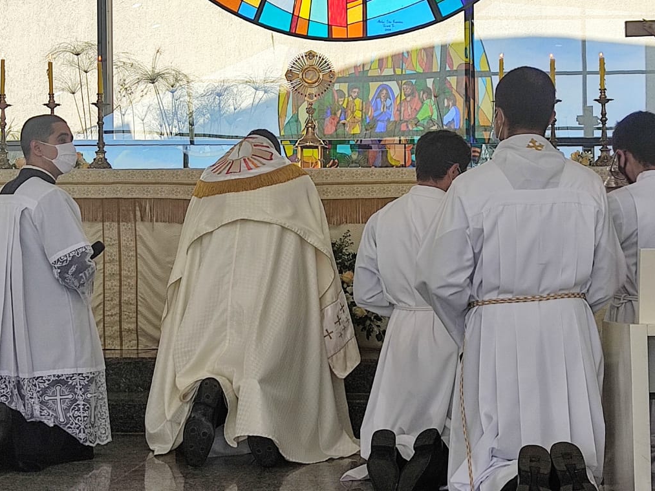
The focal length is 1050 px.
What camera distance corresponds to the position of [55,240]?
16.0 feet

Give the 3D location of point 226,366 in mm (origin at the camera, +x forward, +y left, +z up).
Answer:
(5086, 490, -589)

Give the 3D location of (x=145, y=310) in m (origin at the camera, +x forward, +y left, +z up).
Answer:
(6.49, 1.13, -0.40)

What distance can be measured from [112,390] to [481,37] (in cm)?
475

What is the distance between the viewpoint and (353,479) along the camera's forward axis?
14.8 ft

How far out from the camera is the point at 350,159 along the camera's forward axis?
772 cm

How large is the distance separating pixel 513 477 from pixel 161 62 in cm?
659

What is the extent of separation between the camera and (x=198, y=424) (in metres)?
4.74

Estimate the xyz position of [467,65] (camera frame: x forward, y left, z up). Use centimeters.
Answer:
(835, -111, 143)

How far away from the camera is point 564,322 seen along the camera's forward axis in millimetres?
3635

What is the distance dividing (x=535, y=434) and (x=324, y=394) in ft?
5.83

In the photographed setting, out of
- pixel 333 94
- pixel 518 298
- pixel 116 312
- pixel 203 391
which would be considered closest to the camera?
pixel 518 298

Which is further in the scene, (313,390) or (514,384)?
(313,390)

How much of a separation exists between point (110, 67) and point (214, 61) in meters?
0.92

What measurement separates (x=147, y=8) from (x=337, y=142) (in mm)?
2758

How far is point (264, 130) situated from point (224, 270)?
0.84 meters

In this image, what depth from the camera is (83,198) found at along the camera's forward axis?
21.4ft

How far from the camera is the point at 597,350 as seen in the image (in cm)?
371

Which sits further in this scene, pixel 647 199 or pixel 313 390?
pixel 313 390

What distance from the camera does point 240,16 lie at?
8.94 m

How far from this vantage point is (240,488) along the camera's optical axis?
4408 millimetres

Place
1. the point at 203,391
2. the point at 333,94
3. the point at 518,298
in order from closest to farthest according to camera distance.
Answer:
1. the point at 518,298
2. the point at 203,391
3. the point at 333,94

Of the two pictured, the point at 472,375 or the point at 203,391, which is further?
the point at 203,391
